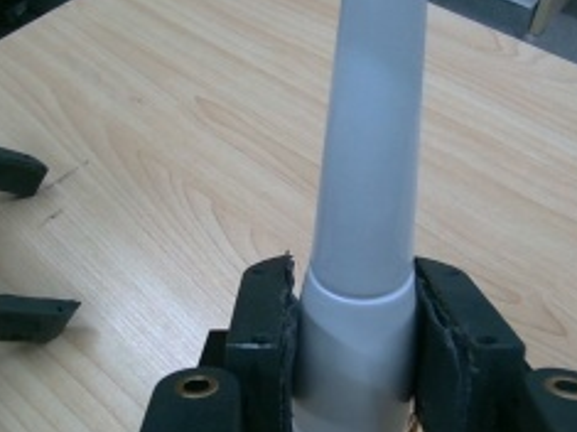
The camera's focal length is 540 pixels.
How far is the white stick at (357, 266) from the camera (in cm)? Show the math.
True span ≈ 1.6 cm
Edges: (313, 264), (412, 269)
Apparent span = √((412 - 313)² + (269 - 264)²) = 99 px
Distance from the camera = focal length · true span / apparent span = 540 · 1.6 / 99 = 8.7 cm
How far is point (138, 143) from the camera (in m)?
0.323
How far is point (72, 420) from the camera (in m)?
0.233
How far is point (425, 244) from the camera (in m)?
0.278
